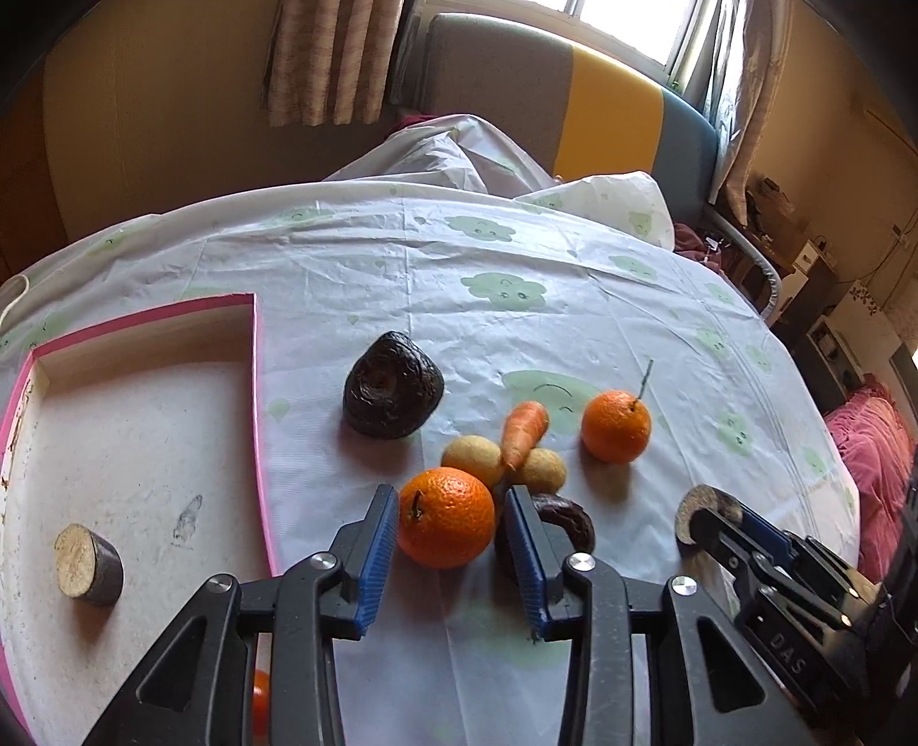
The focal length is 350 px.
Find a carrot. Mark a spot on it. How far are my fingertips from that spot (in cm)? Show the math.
Where the fingertips would meet: pixel (450, 492), depth ≈ 13.1 cm
Carrot: pixel (527, 420), depth ≈ 16.3 cm
Forward = object depth - fingertip depth = 16.3 - 13.1 = 3.2 cm
Right of the fingertips ≈ 3.6 cm
Down from the fingertips ≈ -2.5 cm
Distance = √(forward² + right² + down²) = √(3.2² + 3.6² + (-2.5)²) = 5.4 cm
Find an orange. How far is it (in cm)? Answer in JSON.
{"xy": [447, 508], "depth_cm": 11.8}
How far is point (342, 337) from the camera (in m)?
0.199
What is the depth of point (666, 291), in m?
0.328
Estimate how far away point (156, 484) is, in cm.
11.9
